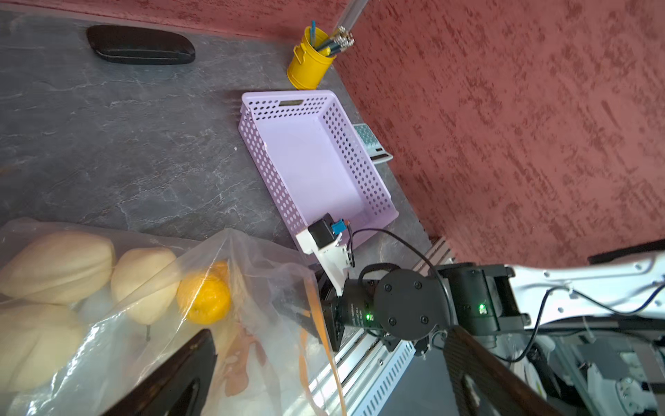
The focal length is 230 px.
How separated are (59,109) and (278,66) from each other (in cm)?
45.2

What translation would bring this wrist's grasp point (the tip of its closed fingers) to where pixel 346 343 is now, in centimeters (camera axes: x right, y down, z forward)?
(3.2, 20.0, 36.2)

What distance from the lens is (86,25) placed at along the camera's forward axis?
40.9 centimetres

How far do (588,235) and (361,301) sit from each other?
60.5cm

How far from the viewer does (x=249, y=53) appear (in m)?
0.60

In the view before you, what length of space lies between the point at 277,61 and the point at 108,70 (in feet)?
1.23

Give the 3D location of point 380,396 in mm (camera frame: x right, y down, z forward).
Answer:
(98, 346, 454)

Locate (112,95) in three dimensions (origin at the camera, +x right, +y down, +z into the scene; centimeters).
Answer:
(-36.7, -17.5, 39.2)

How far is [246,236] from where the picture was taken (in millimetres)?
422

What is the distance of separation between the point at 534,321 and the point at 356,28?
852 mm

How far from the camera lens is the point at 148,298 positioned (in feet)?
0.93

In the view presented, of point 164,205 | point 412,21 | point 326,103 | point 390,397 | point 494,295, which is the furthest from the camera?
point 412,21

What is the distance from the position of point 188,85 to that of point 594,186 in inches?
34.64

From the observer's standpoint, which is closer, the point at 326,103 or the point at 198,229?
the point at 198,229

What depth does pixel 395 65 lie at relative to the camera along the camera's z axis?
0.72m

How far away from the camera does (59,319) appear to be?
0.24 meters

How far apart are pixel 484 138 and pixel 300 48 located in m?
0.52

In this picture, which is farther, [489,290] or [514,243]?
[514,243]

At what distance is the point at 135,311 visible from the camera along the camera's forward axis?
281 millimetres

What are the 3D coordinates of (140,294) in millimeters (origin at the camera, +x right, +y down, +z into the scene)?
(-228, 98, 279)

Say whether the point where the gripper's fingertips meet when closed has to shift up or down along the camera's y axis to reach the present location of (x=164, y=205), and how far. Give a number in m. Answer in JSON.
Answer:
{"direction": "up", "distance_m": 0.052}

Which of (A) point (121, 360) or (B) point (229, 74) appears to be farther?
(B) point (229, 74)

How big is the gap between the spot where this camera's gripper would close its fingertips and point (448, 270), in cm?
24.5

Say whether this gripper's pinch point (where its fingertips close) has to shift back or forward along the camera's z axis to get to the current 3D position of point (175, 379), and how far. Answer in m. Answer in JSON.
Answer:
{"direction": "back", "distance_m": 0.024}

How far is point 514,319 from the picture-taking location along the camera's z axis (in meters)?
0.25

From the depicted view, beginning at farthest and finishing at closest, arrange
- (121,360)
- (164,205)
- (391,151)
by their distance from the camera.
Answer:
(391,151), (164,205), (121,360)

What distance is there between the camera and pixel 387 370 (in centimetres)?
48.2
